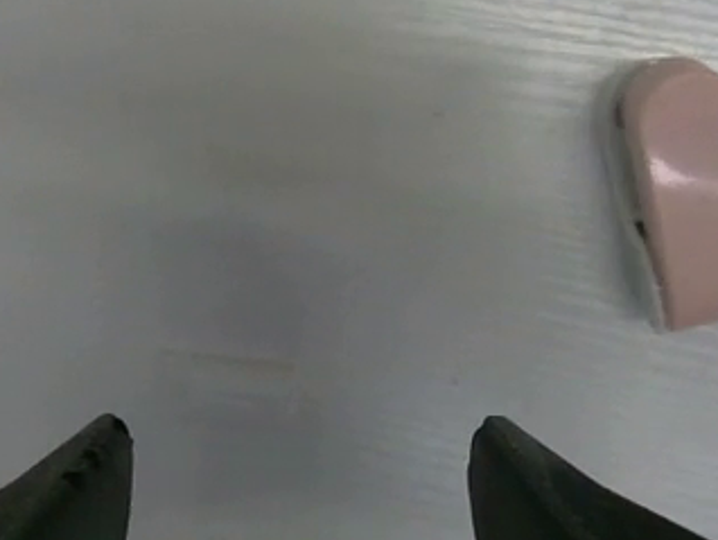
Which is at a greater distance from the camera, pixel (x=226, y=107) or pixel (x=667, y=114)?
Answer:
It's pixel (x=226, y=107).
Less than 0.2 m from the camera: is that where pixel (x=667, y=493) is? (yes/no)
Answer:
no
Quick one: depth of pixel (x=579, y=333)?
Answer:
Roughly 0.240 m from the viewpoint.
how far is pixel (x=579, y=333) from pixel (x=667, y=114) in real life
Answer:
Just about 0.070 m.
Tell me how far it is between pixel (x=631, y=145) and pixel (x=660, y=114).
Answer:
Close to 0.012 m.
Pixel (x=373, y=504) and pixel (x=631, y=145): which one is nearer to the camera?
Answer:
Pixel (x=631, y=145), I think.
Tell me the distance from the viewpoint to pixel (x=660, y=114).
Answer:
It's about 0.192 m away.
